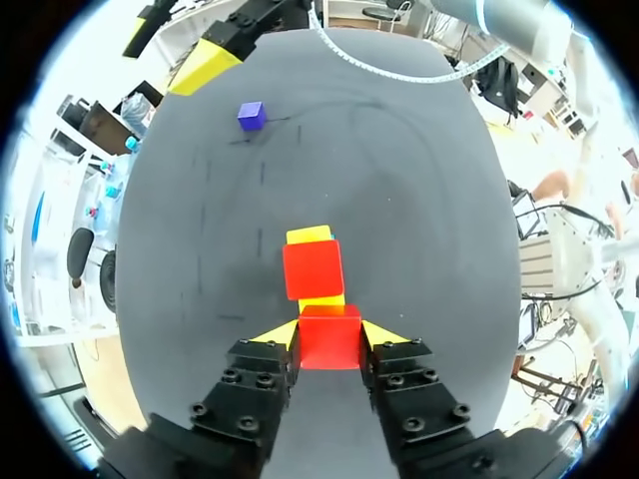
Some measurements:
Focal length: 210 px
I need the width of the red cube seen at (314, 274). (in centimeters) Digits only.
3.0
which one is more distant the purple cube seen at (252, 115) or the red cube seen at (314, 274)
purple cube
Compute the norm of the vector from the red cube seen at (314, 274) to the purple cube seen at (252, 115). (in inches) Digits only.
9.5
